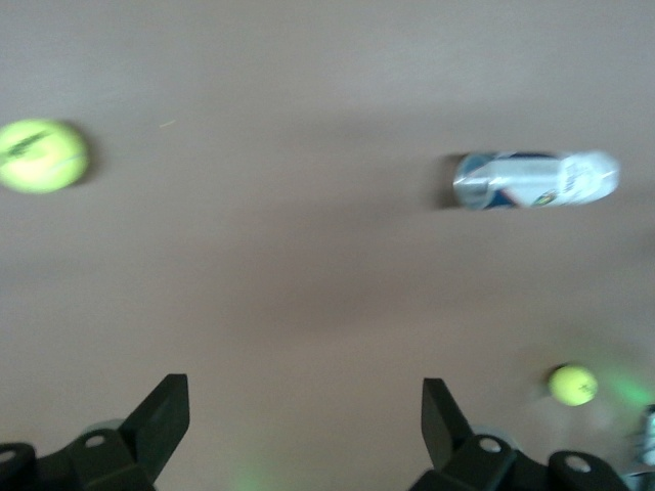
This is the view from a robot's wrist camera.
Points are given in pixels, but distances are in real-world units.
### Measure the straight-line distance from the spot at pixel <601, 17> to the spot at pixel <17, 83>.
71.3 centimeters.

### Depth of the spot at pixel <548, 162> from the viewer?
52.3 centimeters.

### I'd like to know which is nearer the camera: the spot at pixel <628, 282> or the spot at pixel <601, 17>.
The spot at pixel <601, 17>.

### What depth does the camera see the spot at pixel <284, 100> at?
46.2 centimeters.

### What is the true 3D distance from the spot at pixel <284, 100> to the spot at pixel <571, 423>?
85.3 centimeters.

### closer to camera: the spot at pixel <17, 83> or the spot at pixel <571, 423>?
The spot at pixel <17, 83>.

